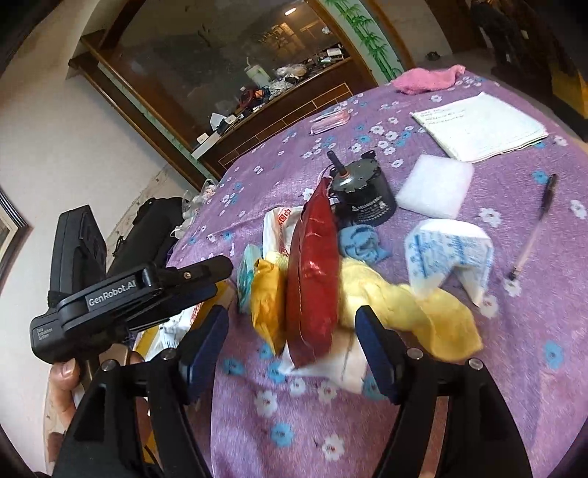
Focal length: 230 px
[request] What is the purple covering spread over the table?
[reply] Tablecloth
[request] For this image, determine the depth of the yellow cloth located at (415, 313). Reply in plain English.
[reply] The yellow cloth located at (415, 313) has a depth from the camera of 5.2 in.
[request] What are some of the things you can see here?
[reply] Robot gripper, tablecloth, red packet, crumpled cloths, papers
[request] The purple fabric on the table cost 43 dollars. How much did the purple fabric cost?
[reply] The purple fabric cost 43 dollars.
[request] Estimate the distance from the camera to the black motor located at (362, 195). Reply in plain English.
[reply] The black motor located at (362, 195) lies at roughly 8.1 in from the camera.
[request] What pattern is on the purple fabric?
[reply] White and blue flowers
